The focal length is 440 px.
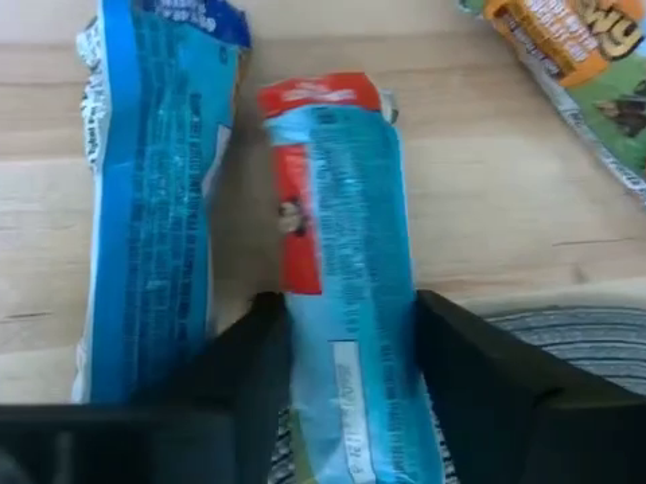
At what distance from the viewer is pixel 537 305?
0.408 feet

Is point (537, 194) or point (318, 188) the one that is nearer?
point (318, 188)

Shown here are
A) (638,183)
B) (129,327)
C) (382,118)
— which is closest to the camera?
(129,327)

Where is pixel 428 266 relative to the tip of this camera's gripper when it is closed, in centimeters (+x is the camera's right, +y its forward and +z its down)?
(1.8, 0.8, -1.1)

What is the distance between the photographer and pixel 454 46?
4.46 inches

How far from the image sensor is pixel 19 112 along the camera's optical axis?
0.310ft

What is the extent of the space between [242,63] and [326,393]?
0.243 ft

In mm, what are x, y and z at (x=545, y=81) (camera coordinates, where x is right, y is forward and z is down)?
(56, 110, -41)

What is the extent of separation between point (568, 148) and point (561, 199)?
14 millimetres

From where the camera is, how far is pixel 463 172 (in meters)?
0.117

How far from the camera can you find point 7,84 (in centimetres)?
9.4

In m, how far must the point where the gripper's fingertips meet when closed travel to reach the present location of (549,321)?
0.058

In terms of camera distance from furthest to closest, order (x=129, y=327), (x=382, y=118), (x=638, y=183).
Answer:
(x=638, y=183) > (x=382, y=118) > (x=129, y=327)

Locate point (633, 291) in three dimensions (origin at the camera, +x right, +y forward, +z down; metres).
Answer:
(0.093, 0.131, 0.015)

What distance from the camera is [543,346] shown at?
0.412ft

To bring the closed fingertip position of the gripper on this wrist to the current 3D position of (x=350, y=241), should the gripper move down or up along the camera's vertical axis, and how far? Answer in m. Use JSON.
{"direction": "up", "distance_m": 0.018}

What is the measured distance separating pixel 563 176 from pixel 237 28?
0.095m

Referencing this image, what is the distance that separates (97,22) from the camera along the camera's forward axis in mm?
78

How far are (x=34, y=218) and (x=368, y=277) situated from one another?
0.075m

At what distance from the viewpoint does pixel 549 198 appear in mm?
123

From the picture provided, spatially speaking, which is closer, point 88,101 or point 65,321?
point 88,101

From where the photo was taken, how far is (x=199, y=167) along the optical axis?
8.4 centimetres

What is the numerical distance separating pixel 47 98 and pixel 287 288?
0.068m

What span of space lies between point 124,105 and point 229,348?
1.81 inches

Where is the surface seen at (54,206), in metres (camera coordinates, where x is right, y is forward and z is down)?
(-0.060, 0.097, -0.008)

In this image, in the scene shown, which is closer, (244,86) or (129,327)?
(129,327)

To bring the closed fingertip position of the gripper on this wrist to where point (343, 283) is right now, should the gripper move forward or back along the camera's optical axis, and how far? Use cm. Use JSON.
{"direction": "back", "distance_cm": 1.8}
